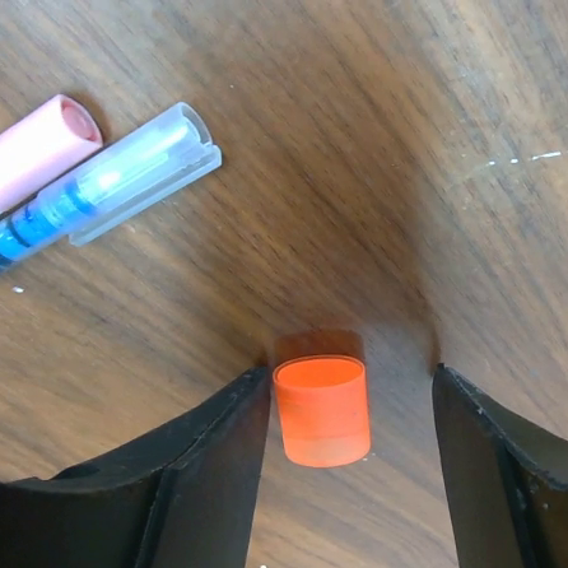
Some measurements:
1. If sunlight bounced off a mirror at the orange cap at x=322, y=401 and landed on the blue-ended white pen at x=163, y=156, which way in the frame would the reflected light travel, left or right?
Left.
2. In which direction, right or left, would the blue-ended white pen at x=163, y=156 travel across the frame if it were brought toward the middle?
Right.
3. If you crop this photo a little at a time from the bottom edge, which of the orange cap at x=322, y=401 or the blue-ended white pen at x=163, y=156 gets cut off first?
The orange cap.
